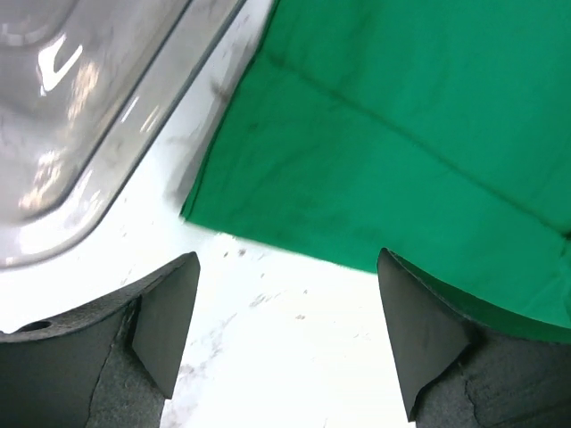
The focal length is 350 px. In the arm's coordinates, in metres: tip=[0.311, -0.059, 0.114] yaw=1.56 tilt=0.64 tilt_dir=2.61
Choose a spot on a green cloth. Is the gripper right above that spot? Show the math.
Green cloth: pixel (403, 127)
Spot straight below the gripper: (236, 196)
Gap right in the image ≈ 0.131 m
Gap up in the image ≈ 0.042 m
Image right, in the arm's axes = (cos(yaw), sin(yaw)) = (cos(1.56), sin(1.56)) = (0.011, 1.000)
Image up, in the arm's axes = (-sin(yaw), cos(yaw)) = (-1.000, 0.011)
Move = gap right × image right + gap up × image up = 0.131 × (0.011, 1.000) + 0.042 × (-1.000, 0.011) = (-0.041, 0.131) m
New position = tip + move = (0.311, -0.059) + (-0.041, 0.131) = (0.270, 0.072) m
Length of the move = √((-0.041)² + 0.131²) = 0.137 m
Lined up (within 0.02 m)? 0.137 ≥ 0.02, so no
